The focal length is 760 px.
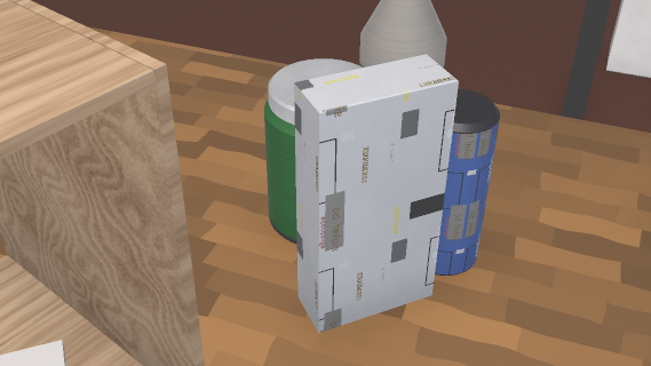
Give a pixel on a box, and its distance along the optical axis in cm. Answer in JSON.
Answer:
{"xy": [371, 187], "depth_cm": 46.1}

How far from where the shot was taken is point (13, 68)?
319 mm

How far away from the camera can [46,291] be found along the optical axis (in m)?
0.54

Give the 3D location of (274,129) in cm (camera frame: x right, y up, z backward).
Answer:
(-3.7, 3.8, -53.5)

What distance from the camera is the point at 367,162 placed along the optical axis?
0.45 m

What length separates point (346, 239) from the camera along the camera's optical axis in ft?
1.57

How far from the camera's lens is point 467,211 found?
1.722 ft

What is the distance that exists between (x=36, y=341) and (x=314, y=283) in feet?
0.62

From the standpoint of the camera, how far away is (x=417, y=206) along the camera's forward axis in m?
0.49

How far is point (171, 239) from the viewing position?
38.0cm

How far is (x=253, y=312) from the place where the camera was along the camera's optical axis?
0.53 m

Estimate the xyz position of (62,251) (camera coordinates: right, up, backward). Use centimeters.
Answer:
(-17.1, -4.4, -48.9)
